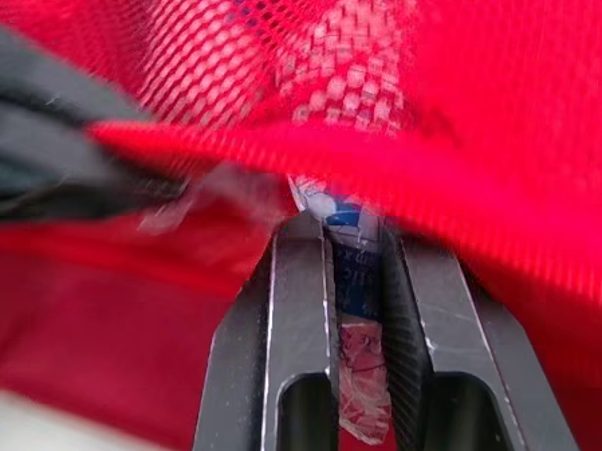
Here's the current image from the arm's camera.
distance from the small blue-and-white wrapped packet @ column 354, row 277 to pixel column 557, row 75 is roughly 56 millimeters
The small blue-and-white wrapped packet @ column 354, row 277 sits 82 millimeters from the camera.
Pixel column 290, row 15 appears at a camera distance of 111 millimeters.
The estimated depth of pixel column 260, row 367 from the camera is 62 millimeters.
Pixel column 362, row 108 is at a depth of 92 millimeters.
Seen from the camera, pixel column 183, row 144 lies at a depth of 82 millimeters.
